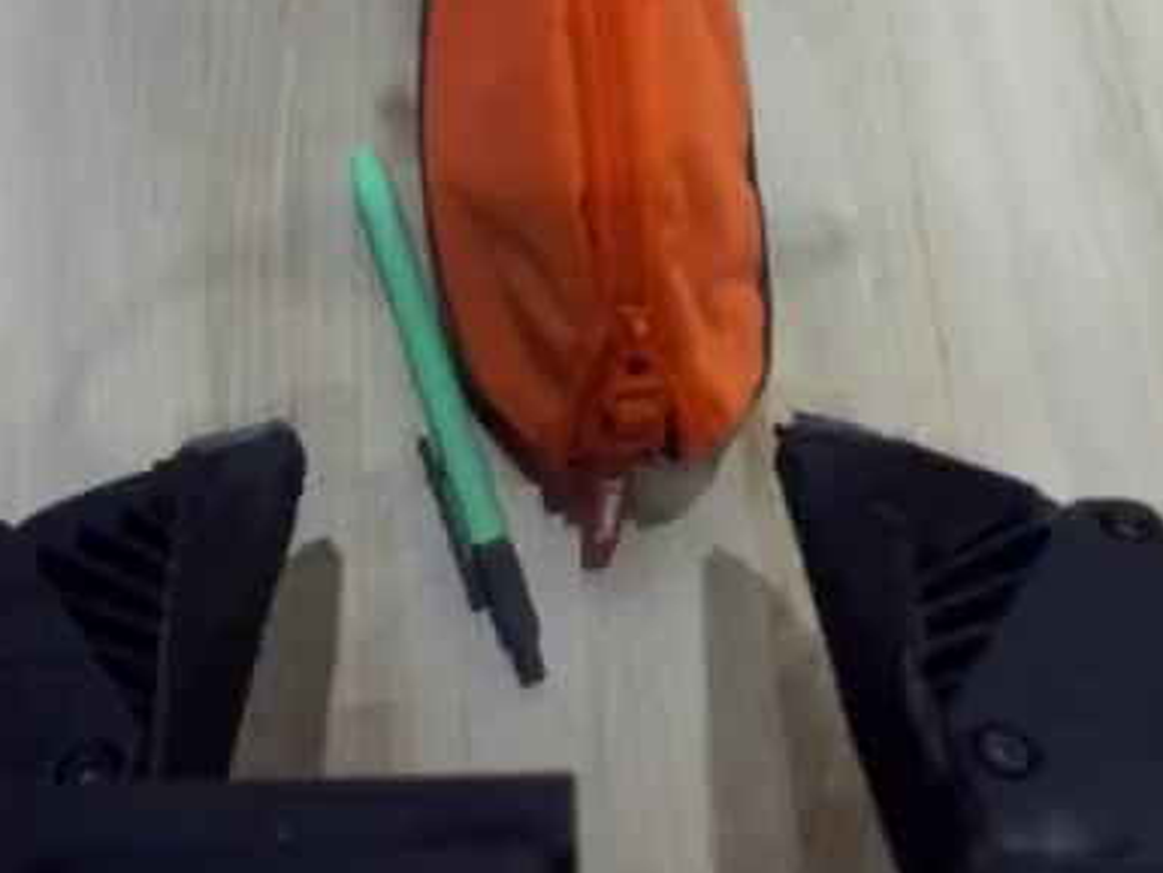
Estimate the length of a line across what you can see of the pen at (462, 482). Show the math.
True size ≈ 14.6 cm
Edge pixels: (354, 150), (528, 685)
Size in pixels = √((528 - 354)² + (685 - 150)²) = 563 px
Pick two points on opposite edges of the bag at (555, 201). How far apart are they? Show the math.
True size ≈ 7.6 cm
Edge pixels: (427, 214), (752, 183)
Size in pixels = √((752 - 427)² + (214 - 183)²) = 326 px
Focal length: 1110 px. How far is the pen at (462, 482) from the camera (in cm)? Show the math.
Depth = focal length × true size / size in pixels = 1110 × 14.6 / 563 = 28.8 cm
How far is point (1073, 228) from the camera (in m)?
0.326
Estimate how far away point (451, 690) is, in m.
0.262
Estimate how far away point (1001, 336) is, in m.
0.311
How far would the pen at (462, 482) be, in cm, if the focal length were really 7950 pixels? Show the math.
Depth = focal length × true size / size in pixels = 7950 × 14.6 / 563 = 206.2 cm
